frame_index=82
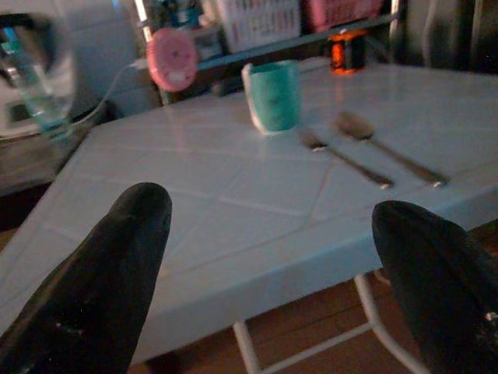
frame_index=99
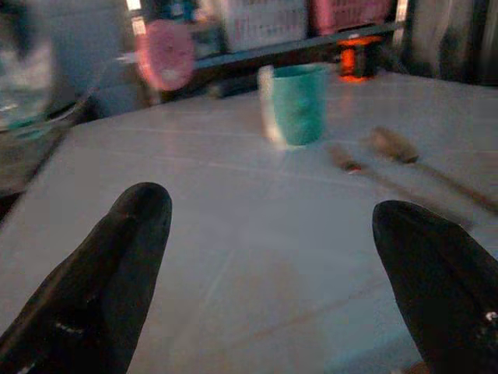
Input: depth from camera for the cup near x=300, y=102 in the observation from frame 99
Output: Around 365 millimeters.
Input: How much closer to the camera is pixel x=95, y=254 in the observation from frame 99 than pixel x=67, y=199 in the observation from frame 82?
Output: 343 millimeters.
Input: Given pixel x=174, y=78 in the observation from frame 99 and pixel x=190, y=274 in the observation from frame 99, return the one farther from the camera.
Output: Pixel x=174, y=78 in the observation from frame 99.
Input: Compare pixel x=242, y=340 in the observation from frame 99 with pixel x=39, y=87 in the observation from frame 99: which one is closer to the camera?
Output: Pixel x=242, y=340 in the observation from frame 99.
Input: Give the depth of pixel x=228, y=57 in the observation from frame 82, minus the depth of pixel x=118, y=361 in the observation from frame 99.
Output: 765 millimeters.
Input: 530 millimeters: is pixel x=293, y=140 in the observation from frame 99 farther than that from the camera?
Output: Nope.
